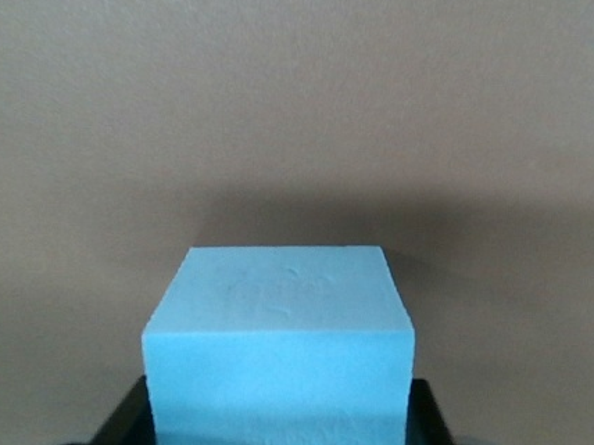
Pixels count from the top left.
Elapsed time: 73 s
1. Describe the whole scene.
A light blue block with a slightly marked top sits at the bottom centre of the view, with dark gripper parts partly visible on either side of it. Behind it is a plain grey-brown surface with a soft shadow falling across it.
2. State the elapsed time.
73 s
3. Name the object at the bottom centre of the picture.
A light blue block
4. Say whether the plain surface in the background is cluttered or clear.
Clear
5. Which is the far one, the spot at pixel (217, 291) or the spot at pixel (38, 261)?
The spot at pixel (38, 261).
